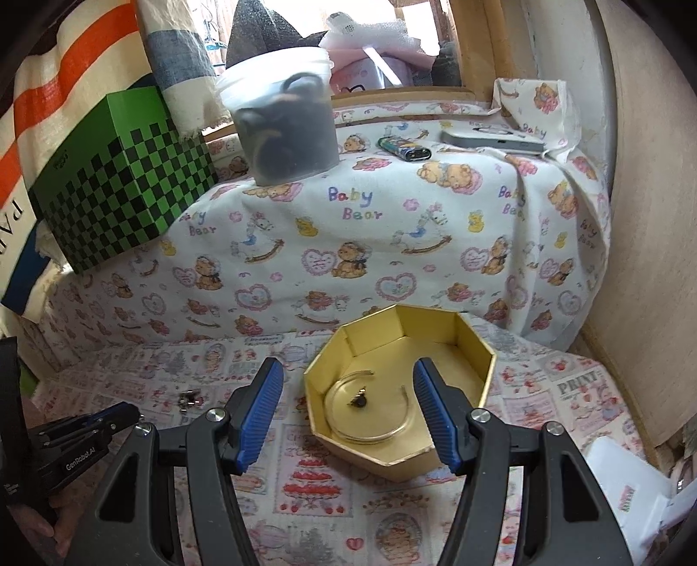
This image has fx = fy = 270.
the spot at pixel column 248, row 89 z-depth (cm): 13.9
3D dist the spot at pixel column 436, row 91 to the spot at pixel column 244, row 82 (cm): 23.2
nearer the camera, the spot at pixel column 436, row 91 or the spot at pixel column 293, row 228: spot at pixel column 293, row 228
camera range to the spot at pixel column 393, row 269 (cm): 22.4
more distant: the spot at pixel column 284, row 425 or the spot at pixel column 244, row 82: spot at pixel column 284, row 425
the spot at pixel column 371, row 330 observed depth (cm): 21.6
